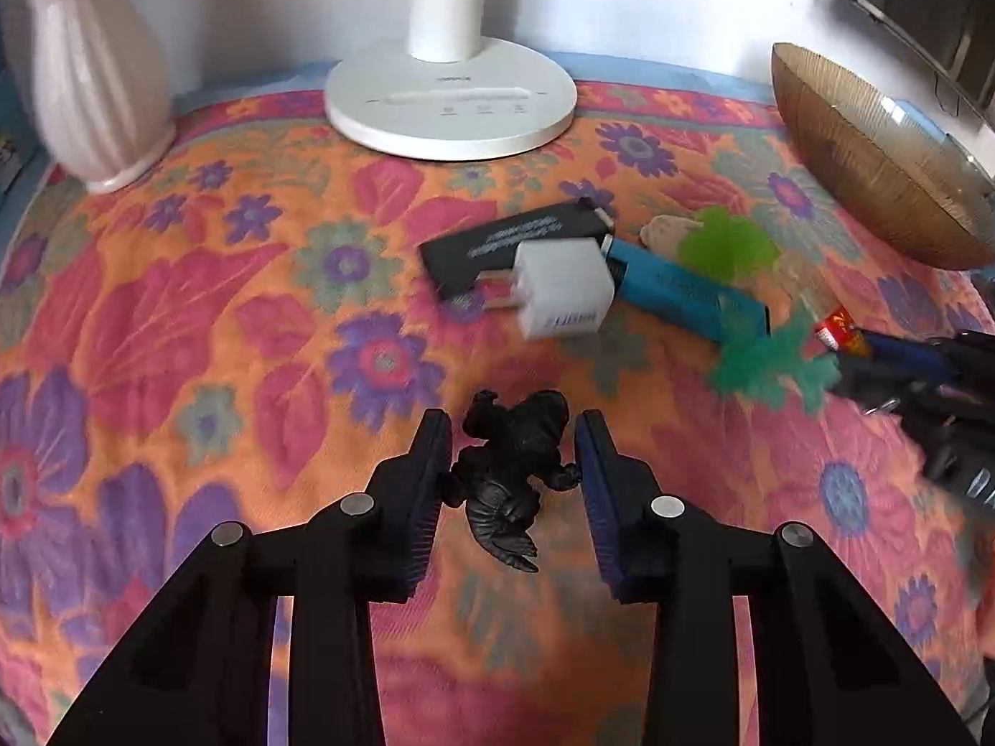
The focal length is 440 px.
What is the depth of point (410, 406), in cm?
13.7
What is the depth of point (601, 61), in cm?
33.1
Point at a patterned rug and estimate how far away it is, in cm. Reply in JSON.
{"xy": [213, 342], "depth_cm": 13.7}
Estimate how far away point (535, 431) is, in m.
0.10
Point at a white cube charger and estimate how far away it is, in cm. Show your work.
Position in the image: (564, 287)
Opposite edges: (558, 241), (568, 335)
Apparent size = √((568 − 558)² + (335 − 241)²) = 95 px
Actual size ≈ 3.3 cm
Depth = focal length × actual size / apparent size = 440 × 3.3 / 95 = 15.3 cm
